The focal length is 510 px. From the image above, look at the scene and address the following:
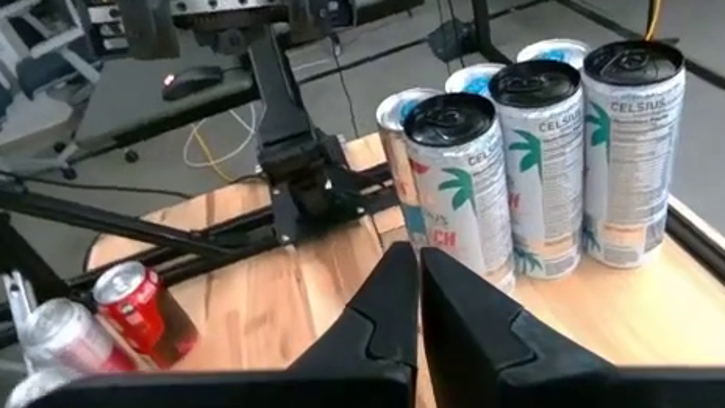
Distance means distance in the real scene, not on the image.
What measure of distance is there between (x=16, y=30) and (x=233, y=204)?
9.493 ft

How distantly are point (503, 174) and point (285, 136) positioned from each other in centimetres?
37.2

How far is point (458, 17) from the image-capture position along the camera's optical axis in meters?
2.927

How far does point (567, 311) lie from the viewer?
0.358 metres

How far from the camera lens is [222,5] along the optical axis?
34.5 centimetres

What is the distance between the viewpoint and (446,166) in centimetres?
28.4

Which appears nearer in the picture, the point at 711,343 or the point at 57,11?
the point at 711,343

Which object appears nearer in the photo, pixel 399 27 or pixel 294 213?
pixel 294 213

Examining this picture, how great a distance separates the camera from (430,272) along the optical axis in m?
0.090

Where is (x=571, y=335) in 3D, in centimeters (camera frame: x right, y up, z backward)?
(14.2, -8.9, -34.5)

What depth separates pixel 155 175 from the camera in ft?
8.290

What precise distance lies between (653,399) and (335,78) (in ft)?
9.573

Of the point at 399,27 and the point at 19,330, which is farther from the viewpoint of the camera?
the point at 399,27

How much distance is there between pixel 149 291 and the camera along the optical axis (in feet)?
1.777

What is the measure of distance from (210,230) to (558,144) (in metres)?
0.563

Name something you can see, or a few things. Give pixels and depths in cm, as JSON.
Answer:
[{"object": "cans", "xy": [467, 202], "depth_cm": 29.7}]

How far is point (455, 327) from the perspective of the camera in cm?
7.5

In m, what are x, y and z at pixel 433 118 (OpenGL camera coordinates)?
(0.042, 0.051, -0.296)
